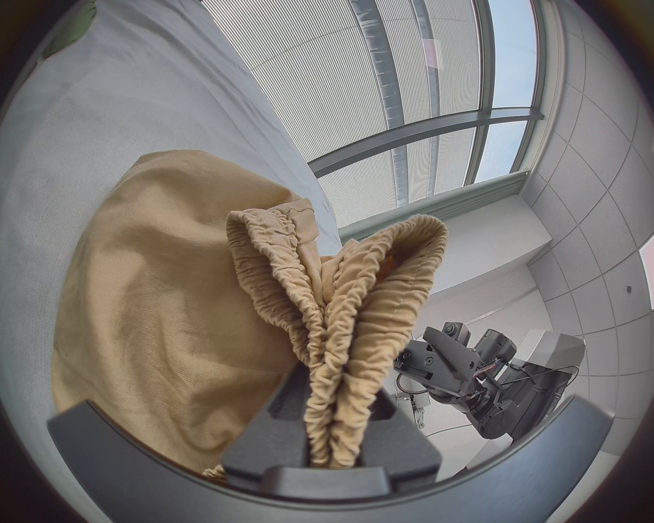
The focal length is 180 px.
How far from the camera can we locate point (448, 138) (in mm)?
1144

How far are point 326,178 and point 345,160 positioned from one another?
211mm

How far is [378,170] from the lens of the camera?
1349 millimetres

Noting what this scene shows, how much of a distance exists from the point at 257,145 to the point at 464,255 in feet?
7.030

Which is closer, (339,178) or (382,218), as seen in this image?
(339,178)

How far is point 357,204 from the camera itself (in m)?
1.636

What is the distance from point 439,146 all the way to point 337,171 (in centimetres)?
95.8

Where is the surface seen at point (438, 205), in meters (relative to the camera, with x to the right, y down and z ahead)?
(1.192, -0.598, 1.637)

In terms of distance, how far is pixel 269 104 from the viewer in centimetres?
68.1

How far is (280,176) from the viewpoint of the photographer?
0.510m

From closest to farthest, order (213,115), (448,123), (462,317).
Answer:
(213,115), (448,123), (462,317)

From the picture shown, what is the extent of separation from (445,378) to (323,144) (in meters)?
1.441

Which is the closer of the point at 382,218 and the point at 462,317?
the point at 382,218

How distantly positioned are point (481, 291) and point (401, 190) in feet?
6.301

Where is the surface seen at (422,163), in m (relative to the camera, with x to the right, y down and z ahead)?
(0.866, -0.889, 1.351)

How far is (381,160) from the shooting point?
4.159 feet

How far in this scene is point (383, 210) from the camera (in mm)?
1785

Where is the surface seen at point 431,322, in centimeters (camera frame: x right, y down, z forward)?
(143.9, 83.5, 213.2)

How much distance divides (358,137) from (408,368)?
4.800 feet

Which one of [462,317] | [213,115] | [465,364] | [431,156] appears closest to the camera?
[465,364]

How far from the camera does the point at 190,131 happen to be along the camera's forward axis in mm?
190

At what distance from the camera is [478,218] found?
1712 millimetres

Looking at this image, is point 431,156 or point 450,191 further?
point 450,191
